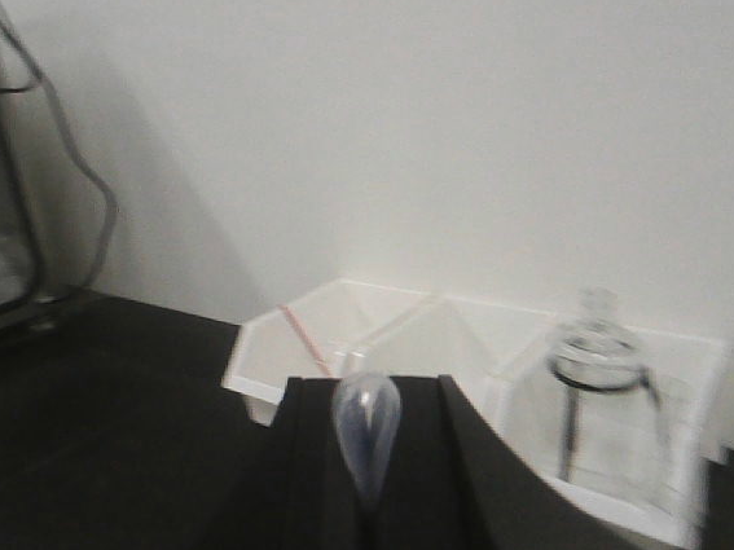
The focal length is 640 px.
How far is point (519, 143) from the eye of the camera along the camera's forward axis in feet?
2.209

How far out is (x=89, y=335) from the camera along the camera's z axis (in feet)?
3.532

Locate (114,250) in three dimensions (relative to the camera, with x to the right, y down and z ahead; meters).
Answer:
(-0.475, -0.047, 1.210)

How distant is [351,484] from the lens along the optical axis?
0.092 metres

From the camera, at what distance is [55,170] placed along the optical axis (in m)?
1.225

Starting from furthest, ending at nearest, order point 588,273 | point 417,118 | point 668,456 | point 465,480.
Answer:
point 417,118 → point 588,273 → point 668,456 → point 465,480

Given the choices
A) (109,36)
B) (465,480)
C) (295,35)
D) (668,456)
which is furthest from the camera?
(109,36)

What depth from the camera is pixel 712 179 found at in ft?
1.897

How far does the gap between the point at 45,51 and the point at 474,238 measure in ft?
2.807

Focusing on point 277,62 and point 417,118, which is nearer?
point 417,118

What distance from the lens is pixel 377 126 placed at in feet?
2.530

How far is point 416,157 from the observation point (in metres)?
0.754

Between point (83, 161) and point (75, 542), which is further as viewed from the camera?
point (83, 161)

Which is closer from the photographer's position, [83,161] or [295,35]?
[295,35]

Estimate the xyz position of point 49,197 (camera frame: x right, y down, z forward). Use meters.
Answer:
(-0.610, -0.150, 1.236)

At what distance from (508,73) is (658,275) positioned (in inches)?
9.99

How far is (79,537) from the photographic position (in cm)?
60.0

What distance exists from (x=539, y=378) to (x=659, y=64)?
0.307 m

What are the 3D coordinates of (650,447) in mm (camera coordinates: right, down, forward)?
(238, 145, 544)

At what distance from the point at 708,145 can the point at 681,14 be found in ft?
0.384

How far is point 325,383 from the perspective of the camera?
0.117 meters

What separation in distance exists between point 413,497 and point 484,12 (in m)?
0.645

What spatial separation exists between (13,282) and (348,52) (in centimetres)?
71.9
